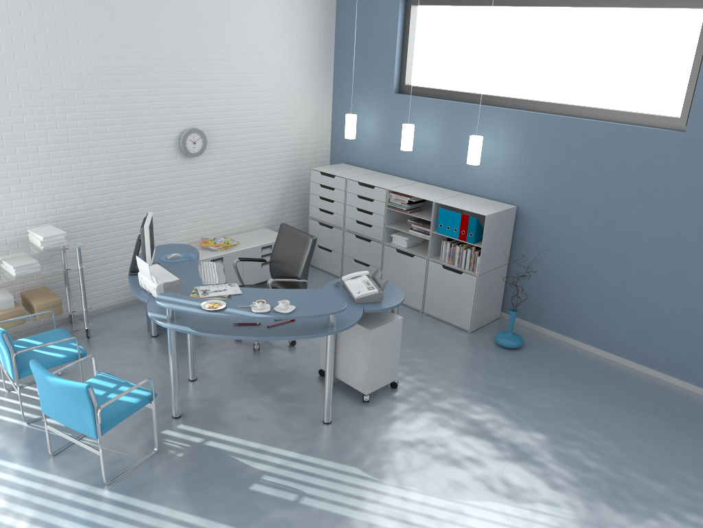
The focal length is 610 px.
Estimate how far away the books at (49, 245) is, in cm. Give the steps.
Edge pixels: (30, 244), (67, 245)
Physical size ≈ 29.6 cm
Size in pixels = √((67 − 30)² + (245 − 244)²) = 37 px
Depth = focal length × physical size ÷ size in pixels = 610 × 29.6 ÷ 37 = 488.0 cm
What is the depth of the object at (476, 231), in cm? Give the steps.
Edge pixels: (476, 217), (473, 243)
Physical size ≈ 23.8 cm
Size in pixels = √((476 − 473)² + (243 − 217)²) = 26 px
Depth = focal length × physical size ÷ size in pixels = 610 × 23.8 ÷ 26 = 558.4 cm
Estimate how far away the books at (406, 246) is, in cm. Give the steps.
Edge pixels: (392, 244), (421, 243)
Physical size ≈ 30.3 cm
Size in pixels = √((421 − 392)² + (244 − 243)²) = 29 px
Depth = focal length × physical size ÷ size in pixels = 610 × 30.3 ÷ 29 = 637.3 cm
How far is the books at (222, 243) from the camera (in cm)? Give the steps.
Edge pixels: (201, 244), (238, 243)
Physical size ≈ 37.7 cm
Size in pixels = √((238 − 201)² + (244 − 243)²) = 37 px
Depth = focal length × physical size ÷ size in pixels = 610 × 37.7 ÷ 37 = 621.5 cm
